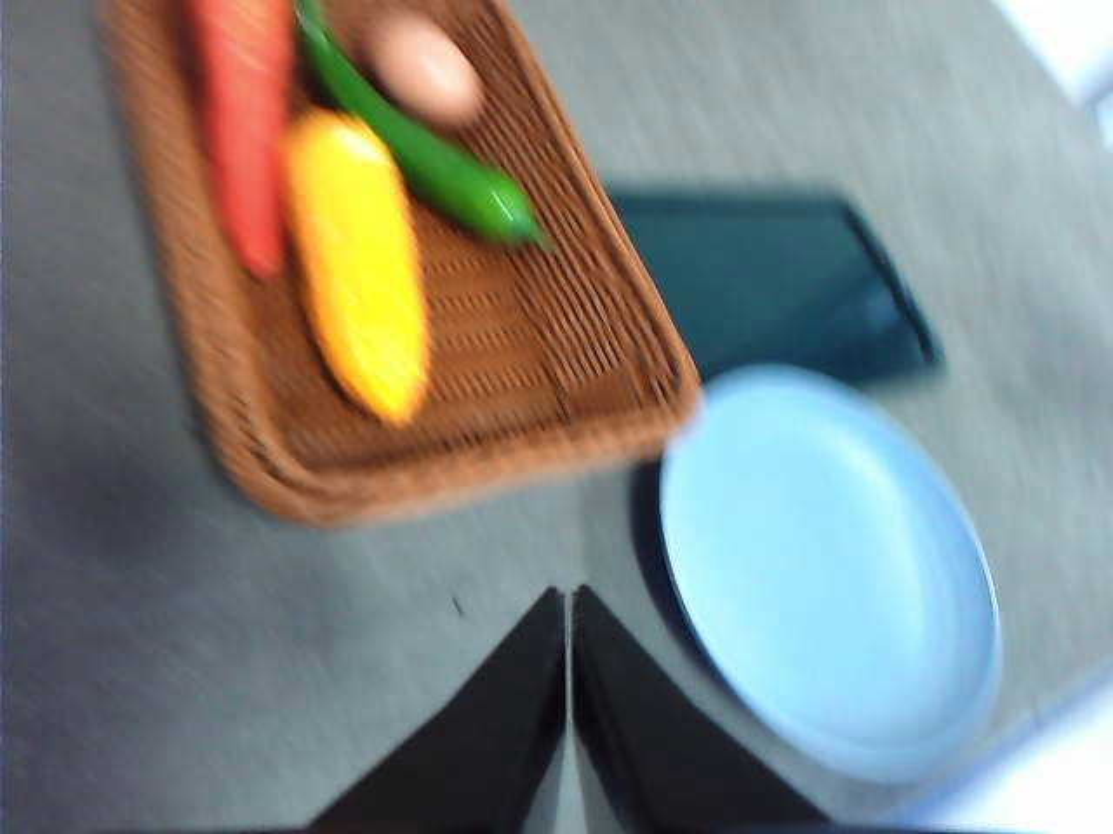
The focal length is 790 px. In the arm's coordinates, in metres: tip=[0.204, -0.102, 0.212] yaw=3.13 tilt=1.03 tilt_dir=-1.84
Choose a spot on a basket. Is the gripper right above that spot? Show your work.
Basket: at (573, 374)
Where the gripper would land: (356, 816)
Offset right in the picture ~ 0.068 m
Offset up in the picture ~ 0.189 m
Picture right, in the arm's axes = (cos(yaw), sin(yaw)) = (cos(3.13), sin(3.13)) = (-1.000, 0.012)
Picture up, in the arm's axes = (-sin(yaw), cos(yaw)) = (-0.012, -1.000)
Move = offset right * picture right + offset up * picture up = 0.068 * (-1.000, 0.012) + 0.189 * (-0.012, -1.000) = (-0.070, -0.188) m
New position = tip + move = (0.204, -0.102) + (-0.070, -0.188) = (0.134, -0.290) m
Distance to move = sqrt((-0.070)**2 + (-0.188)**2) = 0.201 m
Lined up (within 0.02 m)? 0.201 >= 0.02, so no
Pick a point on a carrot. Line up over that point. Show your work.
Carrot: at (244, 122)
Where the gripper would land: (356, 816)
Offset right in the picture ~ -0.095 m
Offset up in the picture ~ 0.250 m
Picture right, in the arm's axes = (cos(yaw), sin(yaw)) = (cos(3.13), sin(3.13)) = (-1.000, 0.012)
Picture up, in the arm's axes = (-sin(yaw), cos(yaw)) = (-0.012, -1.000)
Move = offset right * picture right + offset up * picture up = -0.095 * (-1.000, 0.012) + 0.250 * (-0.012, -1.000) = (0.092, -0.251) m
New position = tip + move = (0.204, -0.102) + (0.092, -0.251) = (0.296, -0.353) m
Distance to move = sqrt(0.092**2 + (-0.251)**2) = 0.267 m
Lined up already (within 0.02 m)? 0.267 >= 0.02, so no
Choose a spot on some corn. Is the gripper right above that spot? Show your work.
Corn: at (357, 261)
Where the gripper would land: (356, 816)
Offset right in the picture ~ -0.039 m
Offset up in the picture ~ 0.185 m
Picture right, in the arm's axes = (cos(yaw), sin(yaw)) = (cos(3.13), sin(3.13)) = (-1.000, 0.012)
Picture up, in the arm's axes = (-sin(yaw), cos(yaw)) = (-0.012, -1.000)
Move = offset right * picture right + offset up * picture up = -0.039 * (-1.000, 0.012) + 0.185 * (-0.012, -1.000) = (0.037, -0.185) m
New position = tip + move = (0.204, -0.102) + (0.037, -0.185) = (0.241, -0.287) m
Distance to move = sqrt(0.037**2 + (-0.185)**2) = 0.189 m
Lined up (within 0.02 m)? 0.189 >= 0.02, so no
